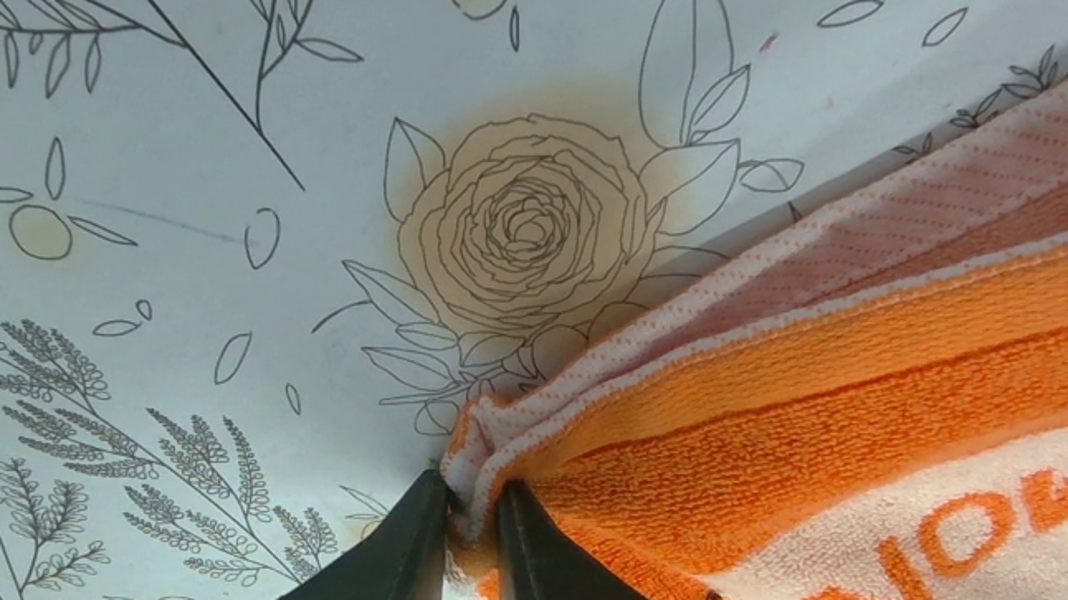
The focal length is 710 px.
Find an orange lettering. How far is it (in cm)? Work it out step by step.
Location: (987, 501)
Opposite edges: (924, 554), (1013, 510)
Apparent size = sqrt((1013 - 924)**2 + (554 - 510)**2) = 99 px
Real size ~ 2.1 cm
Distance = focal length * real size / apparent size = 710 * 2.1 / 99 = 15.1 cm
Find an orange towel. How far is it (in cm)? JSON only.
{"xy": [880, 452], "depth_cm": 13.3}
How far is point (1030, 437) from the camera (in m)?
0.14
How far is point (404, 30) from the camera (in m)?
0.10
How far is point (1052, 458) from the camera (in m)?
0.14
